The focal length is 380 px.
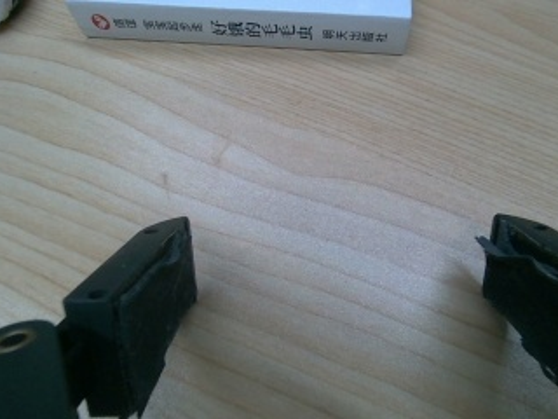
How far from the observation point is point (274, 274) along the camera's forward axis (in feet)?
0.349

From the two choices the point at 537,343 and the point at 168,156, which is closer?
the point at 537,343

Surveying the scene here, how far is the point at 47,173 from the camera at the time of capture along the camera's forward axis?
12.9cm

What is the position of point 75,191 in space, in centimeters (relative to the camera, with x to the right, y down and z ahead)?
(-6.4, -0.6, 12.5)

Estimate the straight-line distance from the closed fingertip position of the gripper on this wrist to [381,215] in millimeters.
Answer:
14

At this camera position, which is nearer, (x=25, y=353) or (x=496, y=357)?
(x=25, y=353)

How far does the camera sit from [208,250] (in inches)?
4.38

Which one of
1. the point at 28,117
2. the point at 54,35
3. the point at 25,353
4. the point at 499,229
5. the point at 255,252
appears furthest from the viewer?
the point at 54,35

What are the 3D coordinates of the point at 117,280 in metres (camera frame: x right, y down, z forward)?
(-0.026, 0.012, 0.064)

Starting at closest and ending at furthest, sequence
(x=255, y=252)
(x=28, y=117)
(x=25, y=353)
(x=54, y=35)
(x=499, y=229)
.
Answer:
(x=25, y=353) → (x=499, y=229) → (x=255, y=252) → (x=28, y=117) → (x=54, y=35)

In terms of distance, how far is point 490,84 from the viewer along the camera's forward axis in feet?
0.443

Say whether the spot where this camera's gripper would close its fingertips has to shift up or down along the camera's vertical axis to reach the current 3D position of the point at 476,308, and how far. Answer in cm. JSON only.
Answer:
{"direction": "down", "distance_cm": 2.0}

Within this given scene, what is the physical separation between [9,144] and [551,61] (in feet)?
0.660

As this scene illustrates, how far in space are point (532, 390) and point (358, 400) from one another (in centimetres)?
4.3

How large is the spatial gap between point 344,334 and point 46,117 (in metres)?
0.127

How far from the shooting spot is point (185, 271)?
8.4cm

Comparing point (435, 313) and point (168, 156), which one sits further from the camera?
point (168, 156)

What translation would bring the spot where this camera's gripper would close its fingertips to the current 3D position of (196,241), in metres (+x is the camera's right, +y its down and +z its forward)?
(-0.041, 0.003, 0.002)

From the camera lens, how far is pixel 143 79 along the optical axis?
0.148m

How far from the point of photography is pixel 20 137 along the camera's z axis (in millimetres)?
137

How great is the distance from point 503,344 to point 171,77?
140 millimetres

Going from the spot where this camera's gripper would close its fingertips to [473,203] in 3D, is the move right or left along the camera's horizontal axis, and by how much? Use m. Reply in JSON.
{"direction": "right", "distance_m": 0.042}

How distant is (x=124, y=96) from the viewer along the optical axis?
144 mm

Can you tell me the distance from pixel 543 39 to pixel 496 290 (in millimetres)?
123

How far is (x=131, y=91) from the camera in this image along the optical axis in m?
0.145

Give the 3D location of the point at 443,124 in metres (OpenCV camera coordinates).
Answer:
(0.058, -0.030, 0.128)
